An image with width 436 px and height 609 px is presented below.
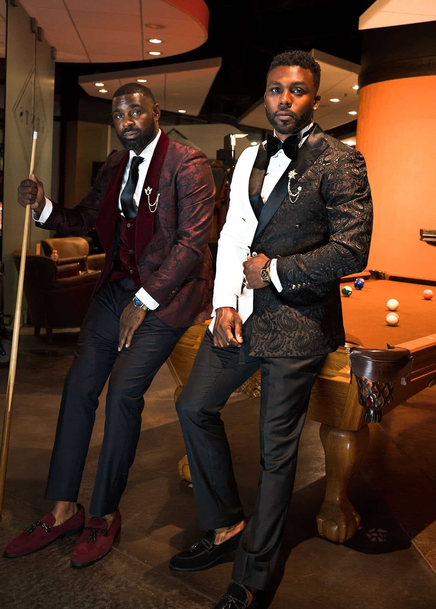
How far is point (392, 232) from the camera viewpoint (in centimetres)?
720

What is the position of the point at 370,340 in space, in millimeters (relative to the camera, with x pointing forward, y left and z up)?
(2490, -621, -147)

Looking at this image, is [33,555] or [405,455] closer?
[33,555]

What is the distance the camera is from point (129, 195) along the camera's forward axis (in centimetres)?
242

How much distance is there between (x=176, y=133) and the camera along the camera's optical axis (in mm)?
13648

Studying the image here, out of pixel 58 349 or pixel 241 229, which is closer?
pixel 241 229

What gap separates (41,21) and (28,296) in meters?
2.93

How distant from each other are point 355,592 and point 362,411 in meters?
0.61

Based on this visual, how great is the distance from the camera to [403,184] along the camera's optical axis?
7039 mm

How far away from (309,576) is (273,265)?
113 cm

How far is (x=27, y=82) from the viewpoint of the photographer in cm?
668

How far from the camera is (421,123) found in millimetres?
6863

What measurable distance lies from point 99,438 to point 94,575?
4.74ft

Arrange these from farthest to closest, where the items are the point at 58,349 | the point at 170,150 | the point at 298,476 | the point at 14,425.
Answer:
the point at 58,349 > the point at 14,425 > the point at 298,476 > the point at 170,150

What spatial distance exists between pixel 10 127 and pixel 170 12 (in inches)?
80.7

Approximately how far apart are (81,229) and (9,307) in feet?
14.7

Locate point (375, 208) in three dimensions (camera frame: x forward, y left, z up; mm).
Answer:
(7430, -1909, 1164)

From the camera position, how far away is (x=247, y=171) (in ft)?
7.01

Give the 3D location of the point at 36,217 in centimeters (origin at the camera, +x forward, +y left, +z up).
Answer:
(256, 76, 36)

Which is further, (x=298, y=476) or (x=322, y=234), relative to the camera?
(x=298, y=476)

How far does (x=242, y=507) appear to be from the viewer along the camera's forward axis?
2.67m

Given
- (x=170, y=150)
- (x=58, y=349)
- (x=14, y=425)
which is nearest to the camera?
(x=170, y=150)

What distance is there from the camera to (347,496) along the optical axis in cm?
272
